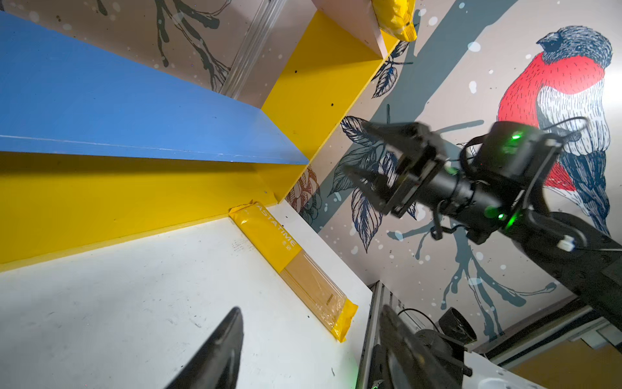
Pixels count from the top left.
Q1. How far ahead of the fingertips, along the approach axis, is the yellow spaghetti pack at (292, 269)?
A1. ~248 mm.

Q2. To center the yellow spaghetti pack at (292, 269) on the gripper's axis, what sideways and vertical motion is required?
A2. Left: 29 mm and down: 226 mm.

